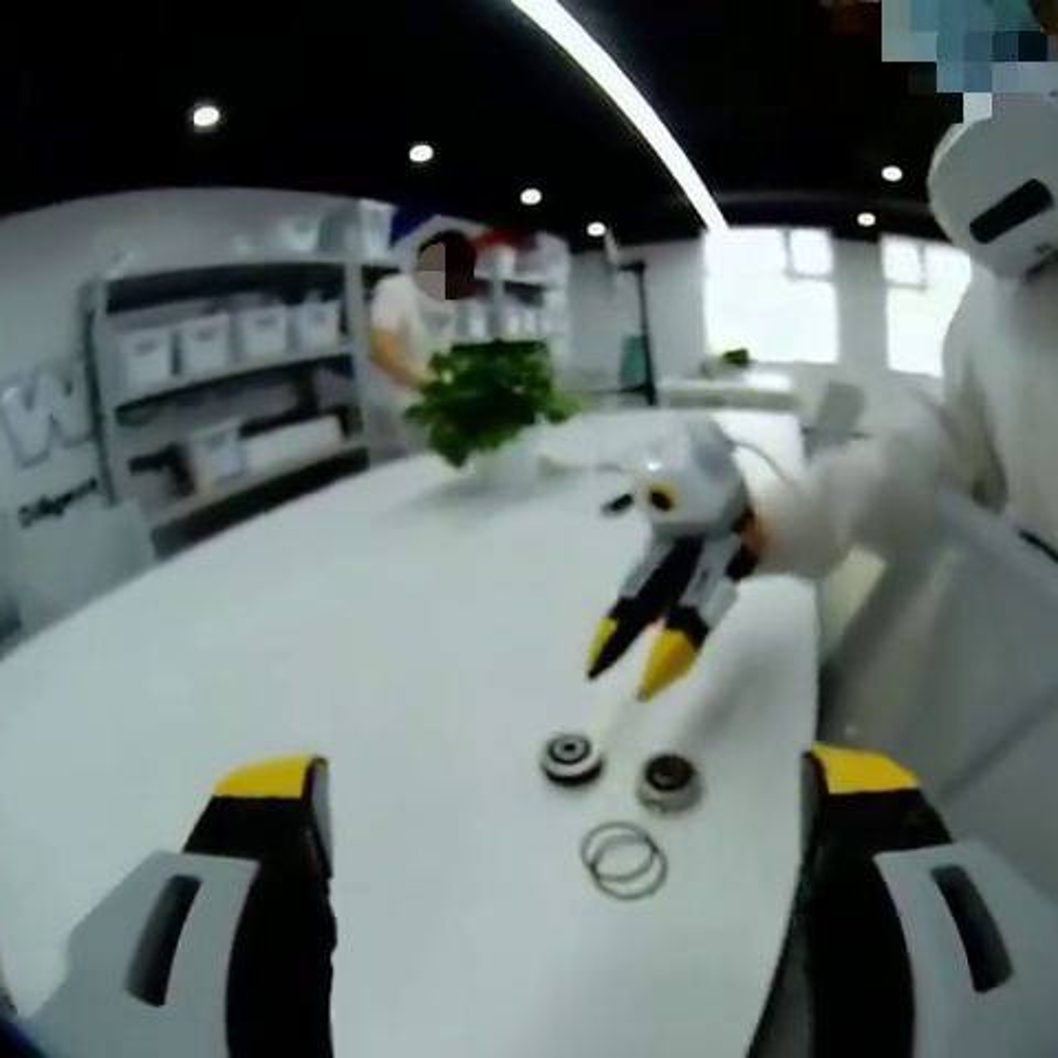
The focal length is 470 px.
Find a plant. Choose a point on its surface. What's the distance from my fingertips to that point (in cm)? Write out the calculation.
Where the fingertips would meet: at (569, 759), depth ≈ 11.6 cm
Plant: at (490, 391), depth ≈ 85.2 cm
Forward = object depth - fingertip depth = 85.2 - 11.6 = 73.6 cm
Right of the fingertips ≈ -12.8 cm
Down from the fingertips ≈ -34.0 cm
Total distance = sqrt(forward^2 + right^2 + down^2) = sqrt(73.6^2 + (-12.8)^2 + (-34.0)^2) = 82.1 cm
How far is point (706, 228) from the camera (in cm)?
419.5
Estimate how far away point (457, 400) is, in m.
0.859
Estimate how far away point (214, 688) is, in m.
0.394
